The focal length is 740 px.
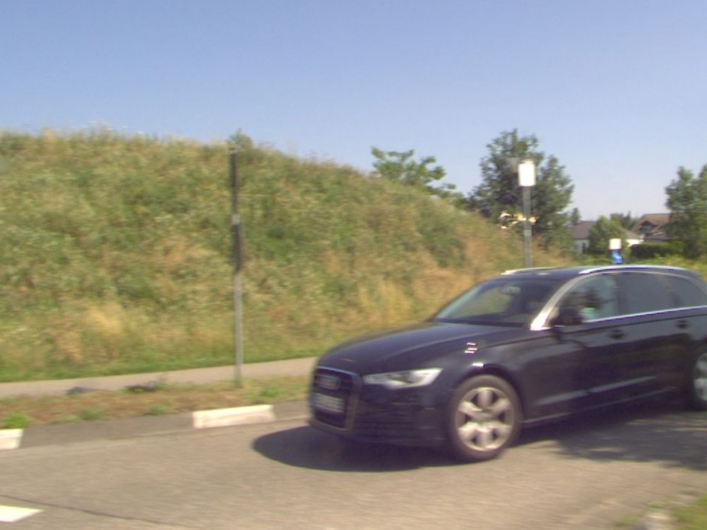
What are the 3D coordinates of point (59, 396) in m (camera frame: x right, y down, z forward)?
(-3.45, 1.51, 9.39)

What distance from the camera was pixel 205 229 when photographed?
17102 millimetres

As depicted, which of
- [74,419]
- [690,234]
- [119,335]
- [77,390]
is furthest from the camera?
[690,234]

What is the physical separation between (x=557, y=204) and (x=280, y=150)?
15996 mm

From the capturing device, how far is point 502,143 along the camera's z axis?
115ft

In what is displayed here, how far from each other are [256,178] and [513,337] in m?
14.4

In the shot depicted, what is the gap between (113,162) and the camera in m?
19.0

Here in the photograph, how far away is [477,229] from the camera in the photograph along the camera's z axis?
21.2 metres

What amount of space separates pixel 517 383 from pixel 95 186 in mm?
14496

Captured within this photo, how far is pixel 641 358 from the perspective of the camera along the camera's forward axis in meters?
6.53

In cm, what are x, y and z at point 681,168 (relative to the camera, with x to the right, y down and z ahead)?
(1834, -521, 3940)

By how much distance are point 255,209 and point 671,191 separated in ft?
96.2

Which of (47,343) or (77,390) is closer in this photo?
(77,390)

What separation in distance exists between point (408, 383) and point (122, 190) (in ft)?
45.8

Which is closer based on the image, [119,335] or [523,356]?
[523,356]

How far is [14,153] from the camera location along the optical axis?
19.8 m

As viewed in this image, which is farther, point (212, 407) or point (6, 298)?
point (6, 298)

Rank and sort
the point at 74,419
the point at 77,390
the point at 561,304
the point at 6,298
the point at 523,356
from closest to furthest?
the point at 523,356 → the point at 561,304 → the point at 74,419 → the point at 77,390 → the point at 6,298

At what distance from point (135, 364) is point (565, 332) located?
8063 millimetres

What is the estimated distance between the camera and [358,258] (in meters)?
17.6

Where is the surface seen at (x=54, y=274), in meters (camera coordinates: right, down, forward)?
(-5.66, 0.17, 15.17)

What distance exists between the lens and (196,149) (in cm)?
2025

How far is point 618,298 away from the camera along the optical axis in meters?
6.66
